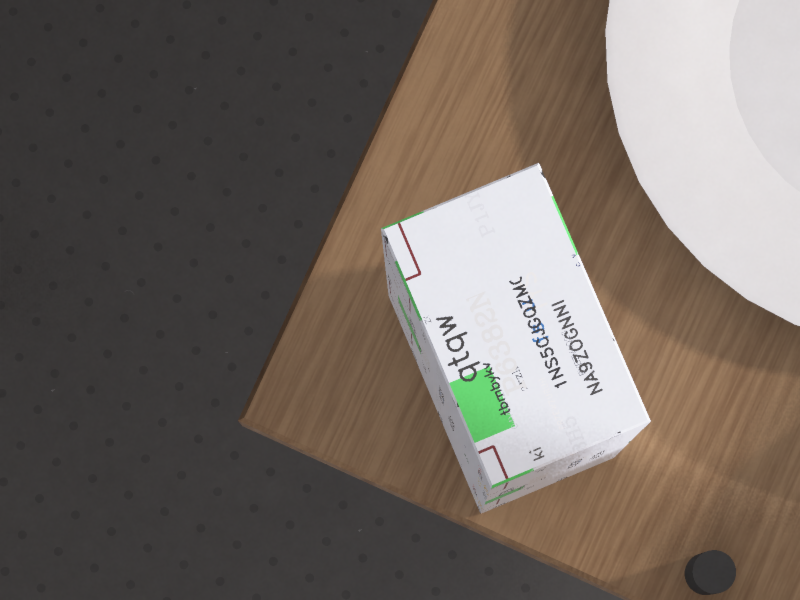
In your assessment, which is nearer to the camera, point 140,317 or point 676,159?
point 676,159

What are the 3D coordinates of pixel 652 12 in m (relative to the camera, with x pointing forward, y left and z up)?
(1.004, -0.098, 0.111)

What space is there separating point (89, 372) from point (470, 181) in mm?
818

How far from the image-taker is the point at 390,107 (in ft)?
3.336

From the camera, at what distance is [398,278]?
865 mm

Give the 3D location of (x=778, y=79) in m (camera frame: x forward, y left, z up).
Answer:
(1.012, -0.148, 0.086)

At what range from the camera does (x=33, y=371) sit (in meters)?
1.789

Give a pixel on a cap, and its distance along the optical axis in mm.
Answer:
[710,572], 961 mm

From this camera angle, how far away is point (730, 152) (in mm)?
1005

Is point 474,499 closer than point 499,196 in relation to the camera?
No

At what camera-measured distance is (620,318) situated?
1.005 metres

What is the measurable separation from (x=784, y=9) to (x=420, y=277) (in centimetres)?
25.2

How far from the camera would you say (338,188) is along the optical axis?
1.803 meters

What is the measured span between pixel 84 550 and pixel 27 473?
66 mm

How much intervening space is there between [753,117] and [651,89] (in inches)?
1.71

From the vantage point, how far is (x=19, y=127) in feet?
5.943

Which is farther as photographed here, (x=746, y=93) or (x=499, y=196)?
(x=746, y=93)

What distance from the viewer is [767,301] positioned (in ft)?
3.222
